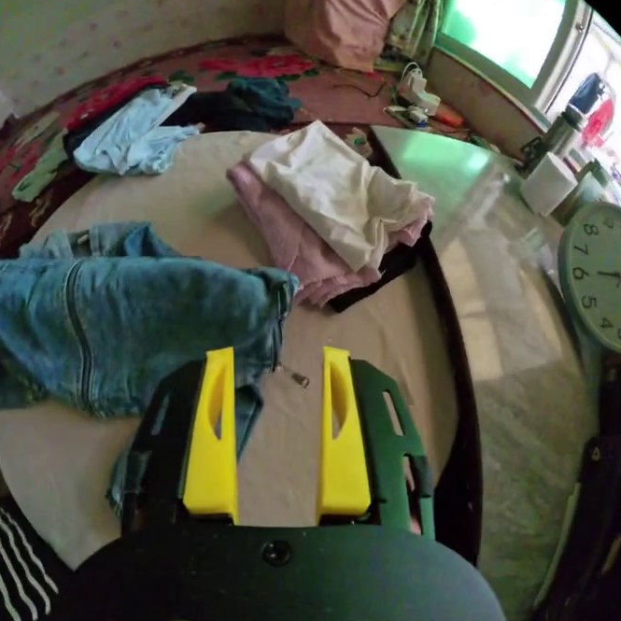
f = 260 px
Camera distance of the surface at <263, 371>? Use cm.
about 34.4 centimetres

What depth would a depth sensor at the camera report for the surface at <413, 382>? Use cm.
about 39.4 centimetres

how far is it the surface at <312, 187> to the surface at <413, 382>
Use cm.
about 34.8 centimetres

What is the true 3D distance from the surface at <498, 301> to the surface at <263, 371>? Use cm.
about 42.2 centimetres

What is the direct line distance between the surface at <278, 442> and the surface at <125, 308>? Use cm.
about 29.3 centimetres

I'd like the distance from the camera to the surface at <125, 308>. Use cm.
about 30.5 centimetres

